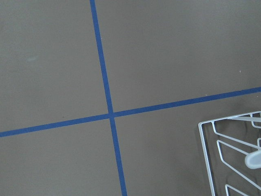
**Question:** Are the camera and the cup holder seen at (228, 155) more than 60 centimetres apart? (yes/no)
**Answer:** No

**Question:** Estimate the camera's range to pixel (213, 180). Reply in plain English.
**Answer:** 37.9 centimetres.

**Question:** What distance separates pixel (111, 73) from the camera? Reply in plain English.
**Answer:** Close to 39.2 centimetres.

**Question:** Find the depth of pixel (169, 63). Reply in plain English.
**Answer:** I'd estimate 39.2 centimetres.

**Question:** Tell me the distance from the camera to pixel (145, 143). Reply in plain English.
**Answer:** Close to 38.4 centimetres.

**Question:** what depth is pixel (135, 184) at
Reply in plain English.
**Answer:** The depth is 38.0 centimetres.

**Question:** Depth to pixel (114, 53), please. Reply in plain English.
**Answer:** Close to 39.4 centimetres.

